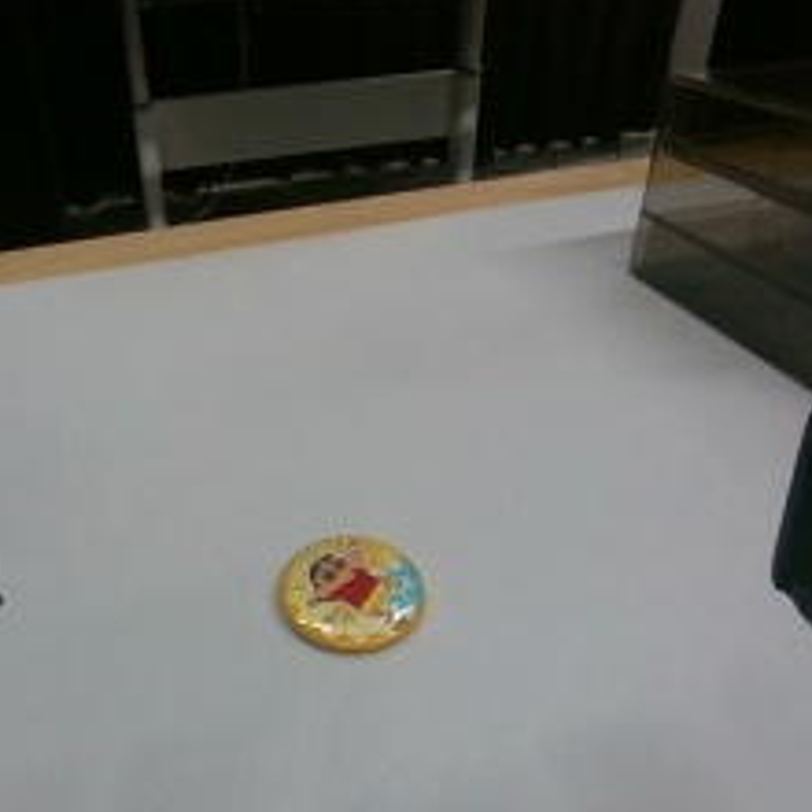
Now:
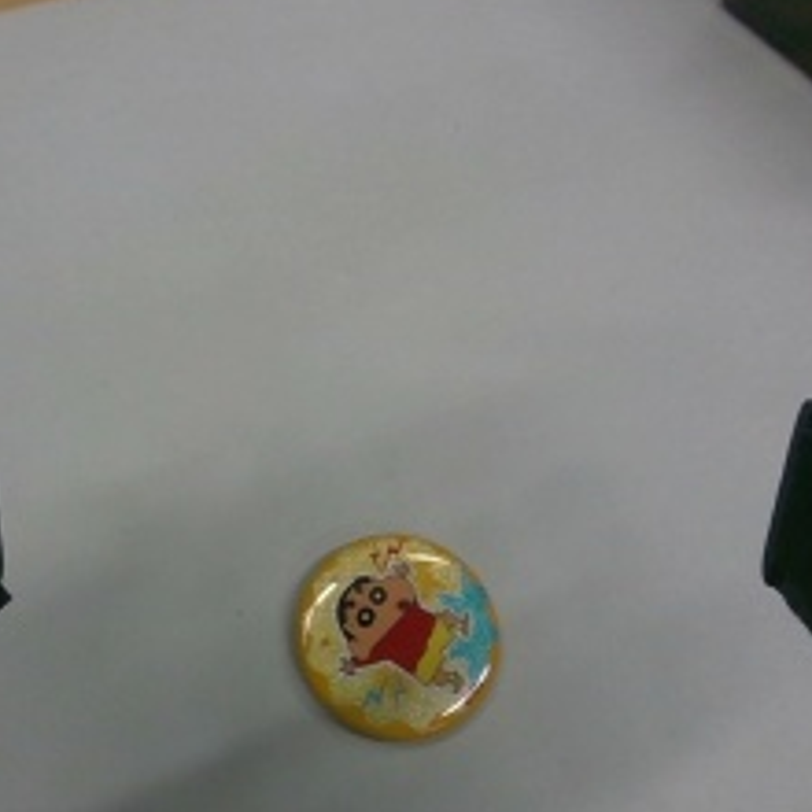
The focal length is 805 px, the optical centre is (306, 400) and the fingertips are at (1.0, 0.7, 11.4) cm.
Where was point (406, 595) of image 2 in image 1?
[359, 566]
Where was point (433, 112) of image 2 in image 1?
[420, 325]
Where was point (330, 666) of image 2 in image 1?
[301, 601]
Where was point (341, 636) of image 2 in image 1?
[310, 585]
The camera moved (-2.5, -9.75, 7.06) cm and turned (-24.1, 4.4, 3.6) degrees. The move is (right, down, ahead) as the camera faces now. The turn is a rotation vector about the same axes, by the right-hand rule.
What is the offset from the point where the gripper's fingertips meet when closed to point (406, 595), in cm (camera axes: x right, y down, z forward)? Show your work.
Same point in image 1: (359, 566)
Lens distortion: small
With the camera's turn undone = (359, 566) rotated by (24.1, -4.4, -3.6) degrees = (296, 221)
Disparity in y = 221 - 595 = -374 px
Pixels from centre = 221 - 400 = -179 px
Depth = (focal length * move down - pixels from centre * move ahead) / disparity = (805 * (-9.75) - (-179) * 7.06) / (-374) = (-7848.75 - (-1263.74)) / (-374) = -6585.01 / (-374) = 17.6 cm
Right of the camera = (x - centre x) * depth / focal length = (406 - 306) * 17.6 / 805 = 2.2 cm
Down from the camera = (y - centre y) * depth / focal length = (595 - 400) * 17.6 / 805 = 4.3 cm
From the fingertips = (right, down, depth) - fingertips = (2.2, 4.3, 17.6) - (1.0, 0.7, 11.4) = (1.2, 3.6, 6.2) cm
Between the fingers? no
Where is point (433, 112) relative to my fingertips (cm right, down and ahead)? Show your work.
Same point in image 1: (420, 325)
Lens distortion: small
With the camera's turn undone = (420, 325) rotated by (24.1, -4.4, -3.6) degrees = (351, -58)
Disparity in y = -58 - 112 = -170 px
Pixels from centre = -58 - 400 = -458 px
Depth = (focal length * move down - pixels from centre * move ahead) / disparity = (805 * (-9.75) - (-458) * 7.06) / (-170) = (-7848.75 - (-3233.48)) / (-170) = -4615.27 / (-170) = 27.1 cm
Right of the camera = (x - centre x) * depth / focal length = (433 - 306) * 27.1 / 805 = 4.3 cm
Down from the camera = (y - centre y) * depth / focal length = (112 - 400) * 27.1 / 805 = -9.7 cm
From the fingertips = (right, down, depth) - fingertips = (4.3, -9.7, 27.1) - (1.0, 0.7, 11.4) = (3.3, -10.4, 15.7) cm
Between the fingers? no
